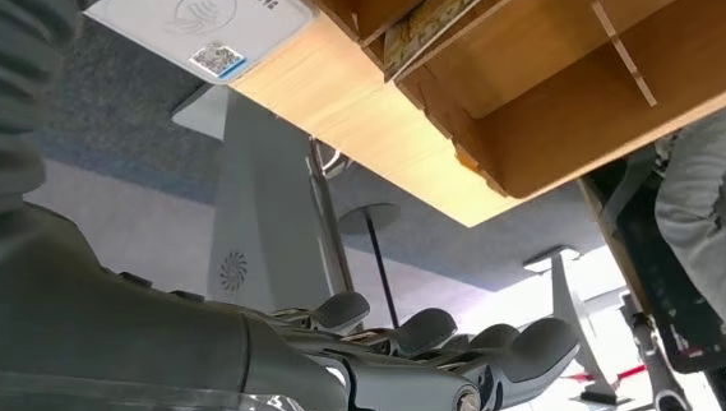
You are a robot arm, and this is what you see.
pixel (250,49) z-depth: 0.331 m
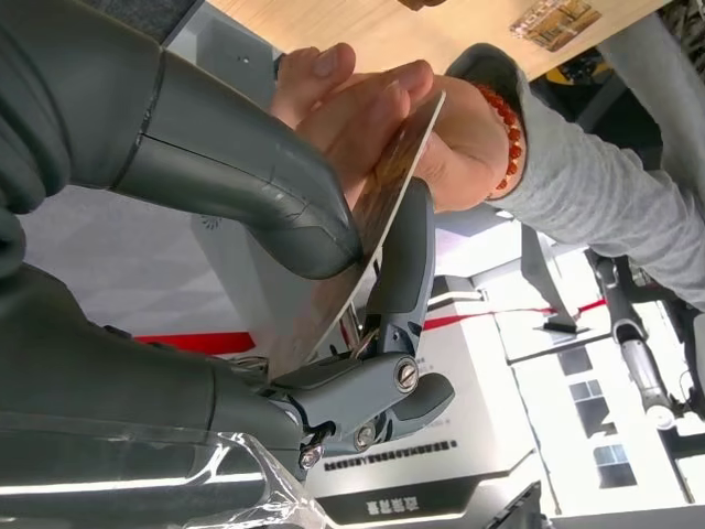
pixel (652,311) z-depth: 1.772 m
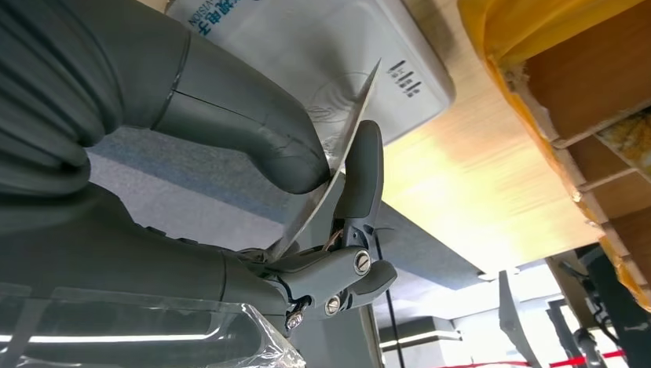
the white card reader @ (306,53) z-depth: 0.140 m
